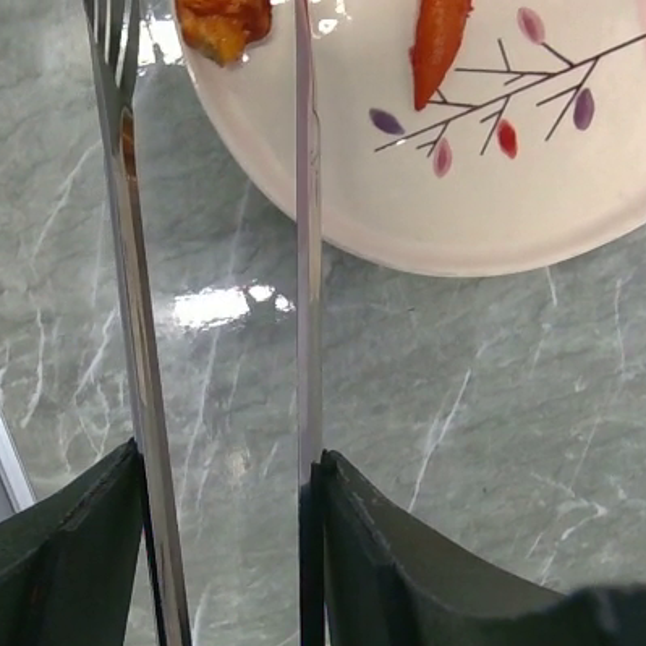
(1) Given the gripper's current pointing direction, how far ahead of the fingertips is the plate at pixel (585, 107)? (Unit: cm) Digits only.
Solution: 13
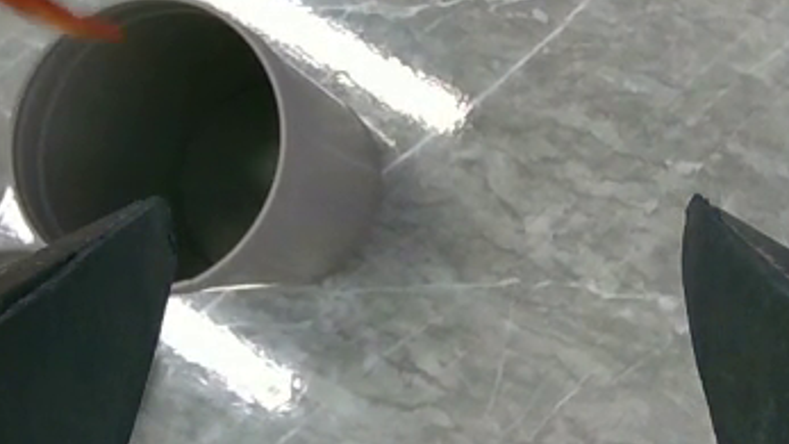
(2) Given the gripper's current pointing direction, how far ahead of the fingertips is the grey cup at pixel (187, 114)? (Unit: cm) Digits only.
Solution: 20
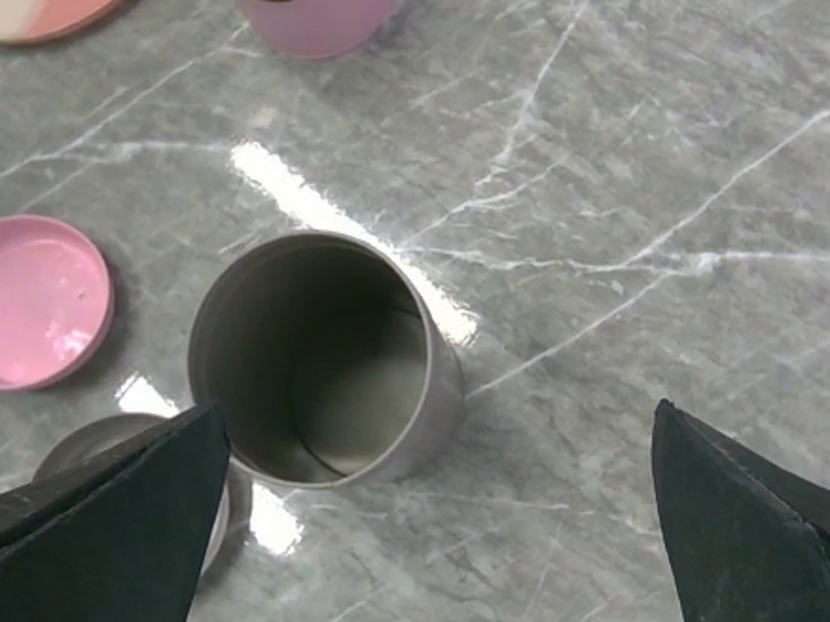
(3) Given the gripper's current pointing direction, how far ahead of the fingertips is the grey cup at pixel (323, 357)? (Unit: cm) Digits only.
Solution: 20
